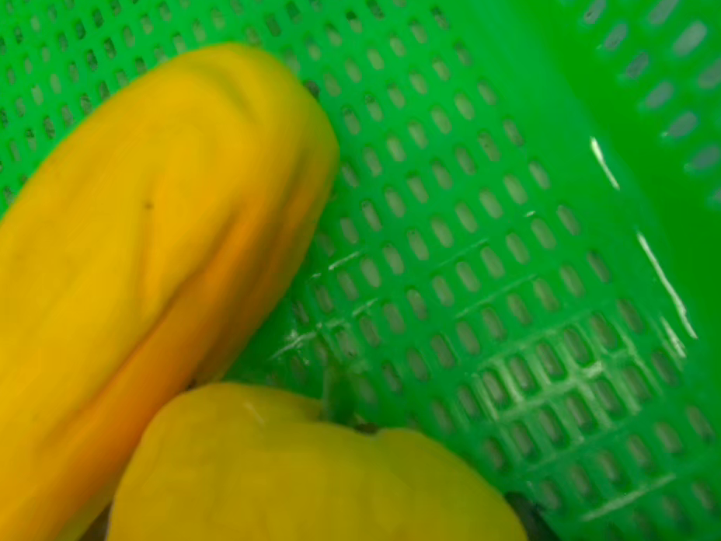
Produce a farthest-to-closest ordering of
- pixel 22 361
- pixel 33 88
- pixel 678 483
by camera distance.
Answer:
pixel 33 88, pixel 678 483, pixel 22 361

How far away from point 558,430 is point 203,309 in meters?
0.082

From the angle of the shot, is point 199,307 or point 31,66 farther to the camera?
point 31,66

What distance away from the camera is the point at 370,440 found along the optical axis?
0.272ft

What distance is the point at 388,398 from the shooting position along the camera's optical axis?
12.8 centimetres

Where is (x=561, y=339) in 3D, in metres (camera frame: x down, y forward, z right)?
(0.014, 0.125, 0.045)

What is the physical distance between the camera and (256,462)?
75mm

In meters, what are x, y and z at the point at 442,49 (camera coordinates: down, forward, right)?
(-0.055, 0.135, 0.021)

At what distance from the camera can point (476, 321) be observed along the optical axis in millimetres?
128

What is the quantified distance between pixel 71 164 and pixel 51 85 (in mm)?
79

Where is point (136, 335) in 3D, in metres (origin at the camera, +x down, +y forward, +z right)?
(0.010, 0.088, -0.039)

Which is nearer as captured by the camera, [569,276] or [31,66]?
[569,276]

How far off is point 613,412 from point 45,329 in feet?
0.381

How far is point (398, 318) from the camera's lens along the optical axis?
0.130 m

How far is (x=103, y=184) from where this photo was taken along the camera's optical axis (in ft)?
0.294

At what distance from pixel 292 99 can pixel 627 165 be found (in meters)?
0.080

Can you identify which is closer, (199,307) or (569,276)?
(199,307)

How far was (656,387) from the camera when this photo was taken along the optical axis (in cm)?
12.2

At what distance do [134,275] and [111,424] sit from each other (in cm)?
2.6

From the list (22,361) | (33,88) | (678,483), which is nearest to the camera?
(22,361)

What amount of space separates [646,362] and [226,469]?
0.309 ft

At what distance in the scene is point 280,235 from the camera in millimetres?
107

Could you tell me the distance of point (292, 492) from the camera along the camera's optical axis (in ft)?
0.236
